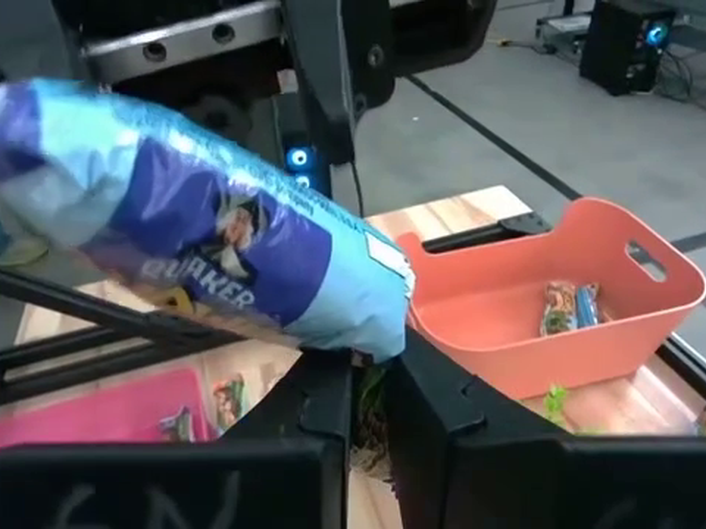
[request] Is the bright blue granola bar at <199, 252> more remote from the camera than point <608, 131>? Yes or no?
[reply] No
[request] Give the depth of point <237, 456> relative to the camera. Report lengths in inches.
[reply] 1.4
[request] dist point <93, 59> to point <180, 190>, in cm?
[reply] 8.6
